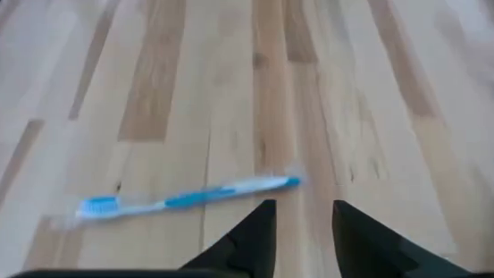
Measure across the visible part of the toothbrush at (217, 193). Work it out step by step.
Physical span ≈ 19.3 cm
Endpoints: (77, 211), (300, 183)
Span in the image = sqrt((300 - 77)^2 + (211 - 183)^2) = 225 px
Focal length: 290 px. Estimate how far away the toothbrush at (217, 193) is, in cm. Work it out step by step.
Distance from the camera = focal length * physical span / span in the image = 290 * 19.3 / 225 = 24.9 cm
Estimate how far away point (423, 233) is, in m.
0.257
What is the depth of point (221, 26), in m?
0.379
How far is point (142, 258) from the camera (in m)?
0.227
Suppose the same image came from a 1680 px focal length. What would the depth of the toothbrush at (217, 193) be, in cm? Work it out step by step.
Distance from the camera = focal length * physical span / span in the image = 1680 * 19.3 / 225 = 144.1 cm
